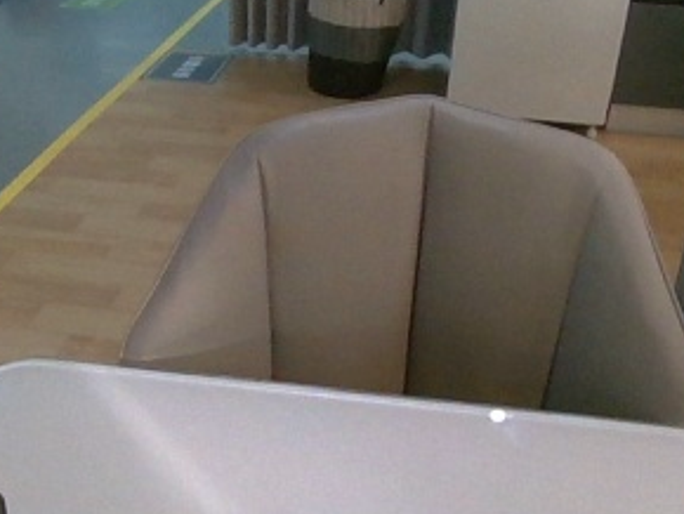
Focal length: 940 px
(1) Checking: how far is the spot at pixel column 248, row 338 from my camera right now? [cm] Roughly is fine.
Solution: 81 cm
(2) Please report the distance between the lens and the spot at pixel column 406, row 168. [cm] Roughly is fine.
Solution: 80 cm
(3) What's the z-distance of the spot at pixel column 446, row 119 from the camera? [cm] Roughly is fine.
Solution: 80 cm
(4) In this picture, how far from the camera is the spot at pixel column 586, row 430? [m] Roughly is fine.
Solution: 0.74 m
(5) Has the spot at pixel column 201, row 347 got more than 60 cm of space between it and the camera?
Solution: Yes
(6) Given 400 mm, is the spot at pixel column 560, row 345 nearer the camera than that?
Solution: No
